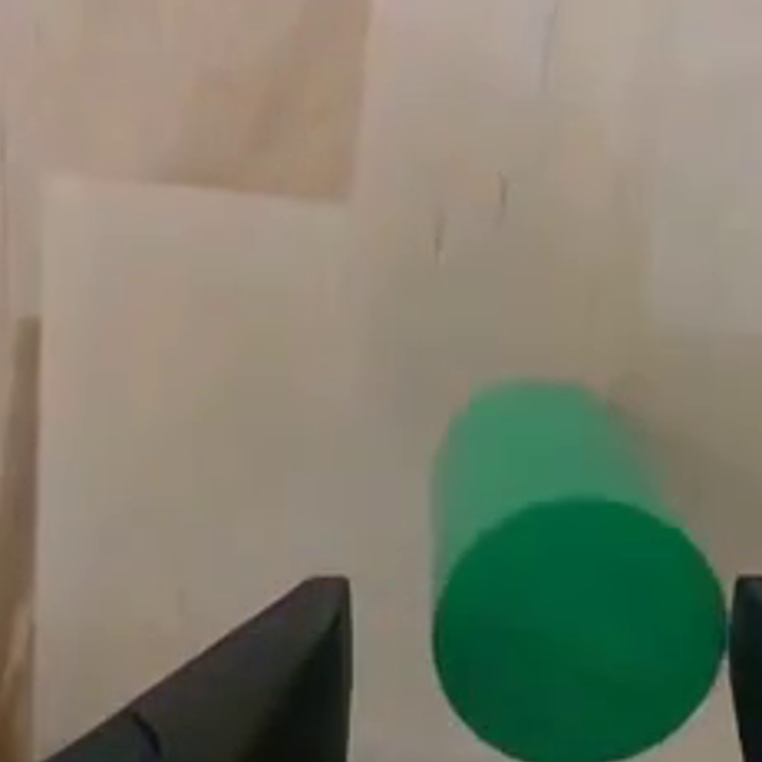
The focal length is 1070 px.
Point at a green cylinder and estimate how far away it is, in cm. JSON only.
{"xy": [575, 585], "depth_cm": 10.3}
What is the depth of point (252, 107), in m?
0.151
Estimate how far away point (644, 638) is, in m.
0.104
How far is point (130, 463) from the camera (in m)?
0.164
